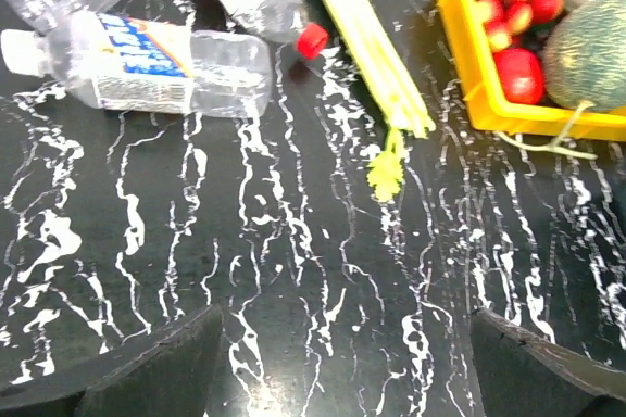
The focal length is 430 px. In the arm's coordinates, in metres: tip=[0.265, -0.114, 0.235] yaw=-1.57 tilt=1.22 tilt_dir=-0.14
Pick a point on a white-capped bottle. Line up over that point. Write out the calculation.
White-capped bottle: pixel (41, 12)
Going straight down, the gripper lands at: (244, 364)
Offset right in the picture ≈ -0.202 m
Offset up in the picture ≈ 0.290 m
Picture right, in the arm's axes = (cos(yaw), sin(yaw)) = (cos(-1.57), sin(-1.57)) = (0.001, -1.000)
Picture up, in the arm's axes = (-sin(yaw), cos(yaw)) = (1.000, 0.001)
Move = offset right × picture right + offset up × picture up = -0.202 × (0.001, -1.000) + 0.290 × (1.000, 0.001) = (0.290, 0.202) m
Target = tip + move = (0.265, -0.114) + (0.290, 0.202) = (0.555, 0.088) m
Length of the move = √(0.290² + 0.202²) = 0.353 m
Lined up to begin with (within 0.02 m)? 0.353 ≥ 0.02, so no
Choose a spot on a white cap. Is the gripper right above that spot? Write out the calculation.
White cap: pixel (23, 54)
Going straight down, the gripper lands at: (244, 364)
Offset right in the picture ≈ -0.188 m
Offset up in the picture ≈ 0.211 m
Picture right, in the arm's axes = (cos(yaw), sin(yaw)) = (cos(-1.57), sin(-1.57)) = (0.001, -1.000)
Picture up, in the arm's axes = (-sin(yaw), cos(yaw)) = (1.000, 0.001)
Move = offset right × picture right + offset up × picture up = -0.188 × (0.001, -1.000) + 0.211 × (1.000, 0.001) = (0.211, 0.188) m
Target = tip + move = (0.265, -0.114) + (0.211, 0.188) = (0.476, 0.074) m
Length of the move = √(0.211² + 0.188²) = 0.283 m
Lined up (within 0.02 m)? 0.283 ≥ 0.02, so no
